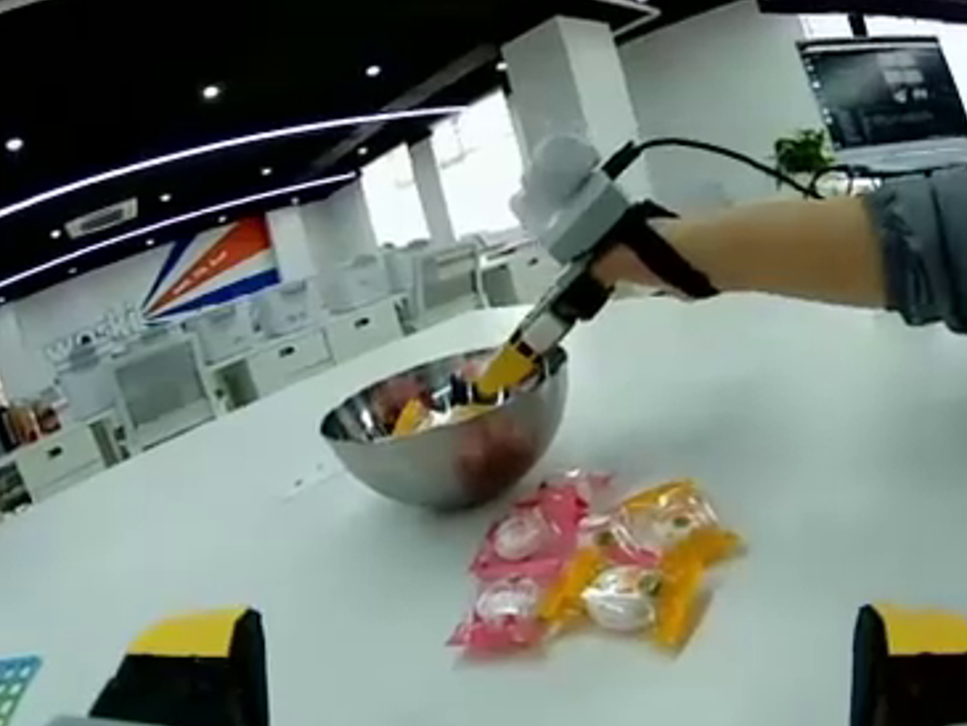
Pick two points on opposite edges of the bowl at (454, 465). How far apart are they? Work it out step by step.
Physical span ~ 15.8 cm
Edges: (349, 468), (565, 396)
Apparent span = sqrt((565 - 349)**2 + (468 - 396)**2) = 228 px
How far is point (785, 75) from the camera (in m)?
4.243
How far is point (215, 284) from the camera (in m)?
5.994
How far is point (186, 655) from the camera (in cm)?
7.5
